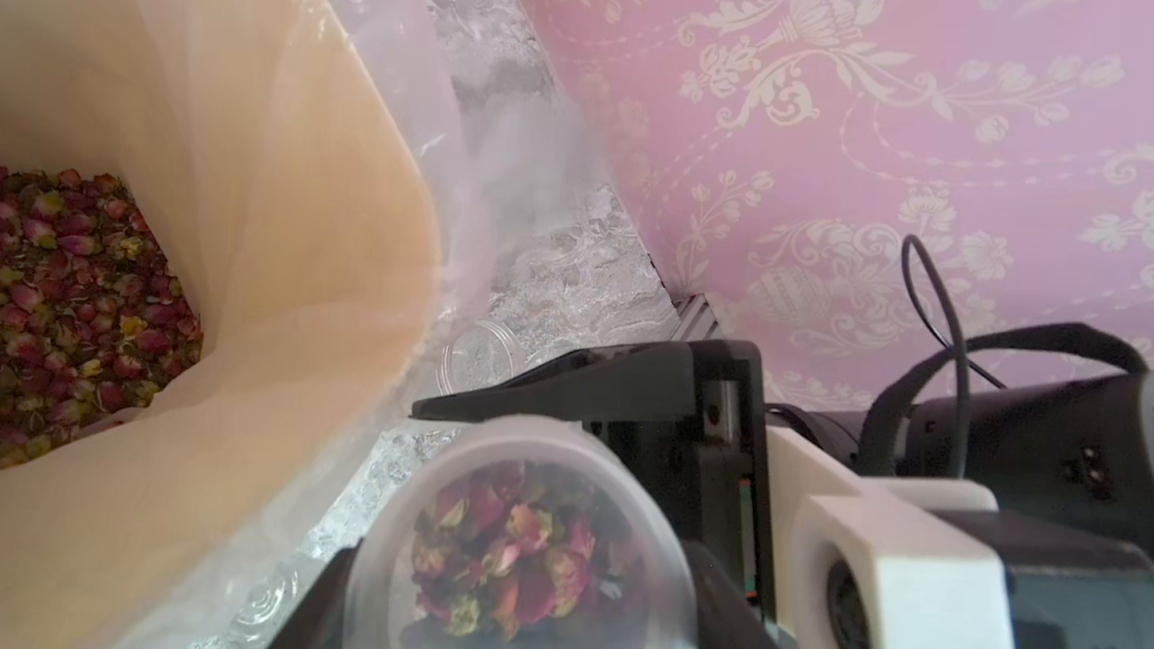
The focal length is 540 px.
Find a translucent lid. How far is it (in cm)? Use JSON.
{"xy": [521, 590], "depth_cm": 8.2}
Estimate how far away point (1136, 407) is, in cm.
14.1
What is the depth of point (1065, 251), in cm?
49.9
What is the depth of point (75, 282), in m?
0.287
